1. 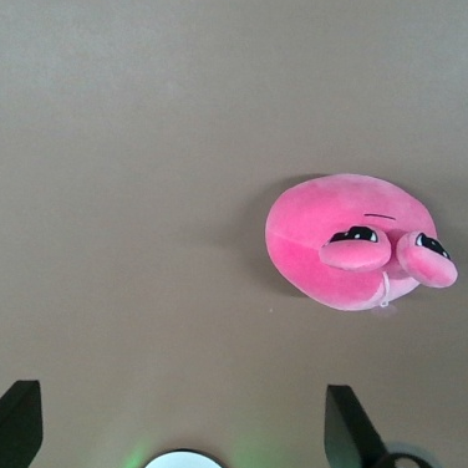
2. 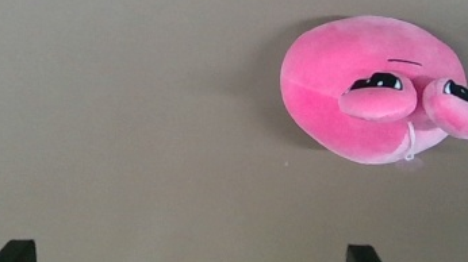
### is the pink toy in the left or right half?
right

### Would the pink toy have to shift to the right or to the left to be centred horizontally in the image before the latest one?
left

